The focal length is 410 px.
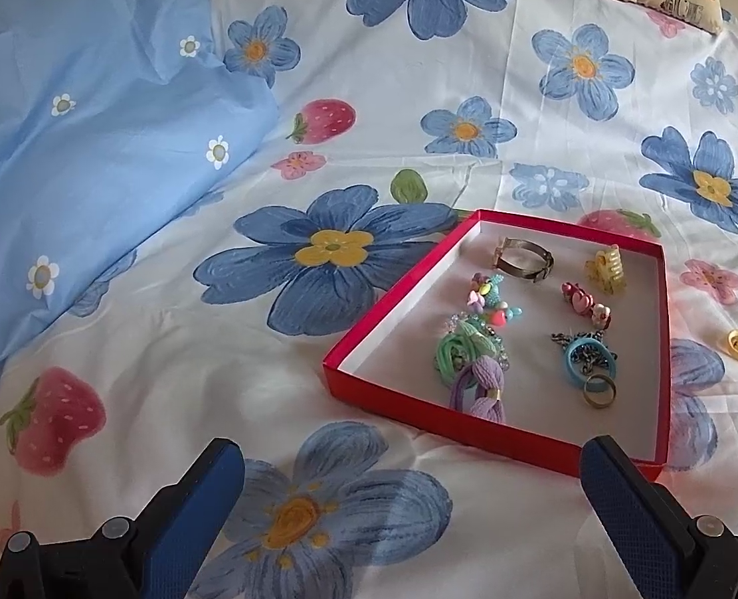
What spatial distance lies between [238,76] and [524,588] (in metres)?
0.789

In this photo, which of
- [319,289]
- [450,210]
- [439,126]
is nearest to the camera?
[319,289]

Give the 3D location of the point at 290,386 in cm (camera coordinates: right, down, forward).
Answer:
(-5.5, 5.9, 27.6)

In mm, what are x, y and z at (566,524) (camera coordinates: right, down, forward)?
(89, 103, 152)

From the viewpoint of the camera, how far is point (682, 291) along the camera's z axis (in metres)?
0.321

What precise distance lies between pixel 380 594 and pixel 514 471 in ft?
0.311

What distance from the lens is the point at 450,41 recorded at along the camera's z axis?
548 mm

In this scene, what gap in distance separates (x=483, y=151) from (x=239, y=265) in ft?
1.281

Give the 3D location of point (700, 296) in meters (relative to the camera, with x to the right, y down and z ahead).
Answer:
(0.327, -0.008, 0.311)

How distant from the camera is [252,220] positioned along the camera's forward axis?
49.1 centimetres

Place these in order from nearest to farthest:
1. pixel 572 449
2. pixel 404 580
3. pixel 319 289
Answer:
pixel 404 580 < pixel 572 449 < pixel 319 289

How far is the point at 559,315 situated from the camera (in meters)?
0.317

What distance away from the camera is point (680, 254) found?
0.371 metres

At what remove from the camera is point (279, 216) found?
495 mm

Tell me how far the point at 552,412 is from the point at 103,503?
1.005 ft

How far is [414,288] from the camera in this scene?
35.2cm

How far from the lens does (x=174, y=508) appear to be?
0.073 meters

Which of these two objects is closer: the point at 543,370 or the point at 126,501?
the point at 126,501

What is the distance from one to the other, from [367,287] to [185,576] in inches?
12.30

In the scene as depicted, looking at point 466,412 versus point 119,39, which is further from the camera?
point 119,39

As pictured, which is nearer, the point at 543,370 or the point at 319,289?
the point at 543,370

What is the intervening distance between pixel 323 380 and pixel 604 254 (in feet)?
0.889

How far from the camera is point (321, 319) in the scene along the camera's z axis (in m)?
0.340
